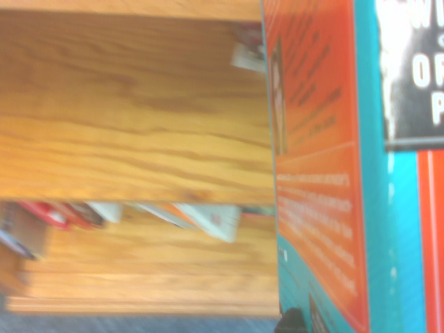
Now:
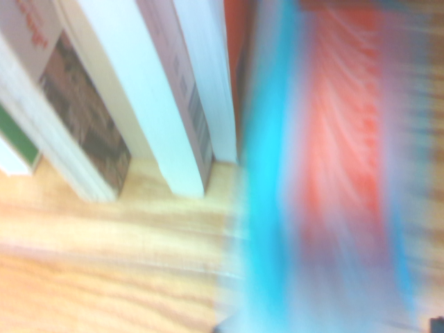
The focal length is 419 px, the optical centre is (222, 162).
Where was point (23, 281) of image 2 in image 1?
[2, 149]
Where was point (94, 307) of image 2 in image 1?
[69, 163]
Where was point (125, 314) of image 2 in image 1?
[98, 165]
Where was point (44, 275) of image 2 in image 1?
[20, 143]
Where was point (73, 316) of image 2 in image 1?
[53, 171]
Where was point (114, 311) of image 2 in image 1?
[88, 164]
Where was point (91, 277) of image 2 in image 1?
[63, 142]
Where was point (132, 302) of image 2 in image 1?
[102, 157]
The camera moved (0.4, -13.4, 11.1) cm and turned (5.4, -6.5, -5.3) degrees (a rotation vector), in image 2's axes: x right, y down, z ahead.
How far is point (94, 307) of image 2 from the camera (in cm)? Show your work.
In image 1: (69, 163)
Lens distortion: small
With the camera's turn undone = (69, 163) rotated by (-5.4, 6.5, 5.3) degrees = (119, 190)
Parallax in y = 190 - 307 = -117 px
Pixels from centre = 190 - 162 = 28 px
Depth = (focal length * move down - pixels from centre * move ahead) / parallax = (419 * (-13.4) - 28 * 11.1) / (-117) = (-5614.6 - 310.8) / (-117) = -5925.4 / (-117) = 50.6 cm
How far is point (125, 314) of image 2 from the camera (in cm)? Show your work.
In image 1: (98, 165)
Lens distortion: small
With the camera's turn undone = (98, 165) rotated by (-5.4, 6.5, 5.3) degrees = (146, 195)
Parallax in y = 195 - 314 = -119 px
Pixels from centre = 195 - 162 = 33 px
Depth = (focal length * move down - pixels from centre * move ahead) / parallax = (419 * (-13.4) - 33 * 11.1) / (-119) = (-5614.6 - 366.3) / (-119) = -5980.9 / (-119) = 50.3 cm
